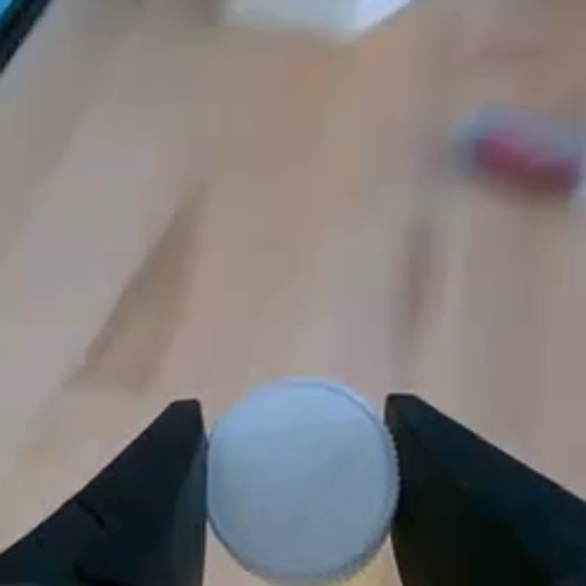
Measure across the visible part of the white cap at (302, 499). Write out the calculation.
Physical size ≈ 2.6 cm
Endpoints: (302, 380), (302, 584)
Apparent size = 584 − 380 = 204 px
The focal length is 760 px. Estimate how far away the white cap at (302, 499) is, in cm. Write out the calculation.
Distance from the camera = focal length × physical size / apparent size = 760 × 2.6 / 204 = 9.7 cm
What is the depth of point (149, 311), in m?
0.297
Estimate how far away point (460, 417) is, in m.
0.268
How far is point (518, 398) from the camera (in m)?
0.272
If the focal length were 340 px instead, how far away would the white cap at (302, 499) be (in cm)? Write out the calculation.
Distance from the camera = focal length × physical size / apparent size = 340 × 2.6 / 204 = 4.3 cm
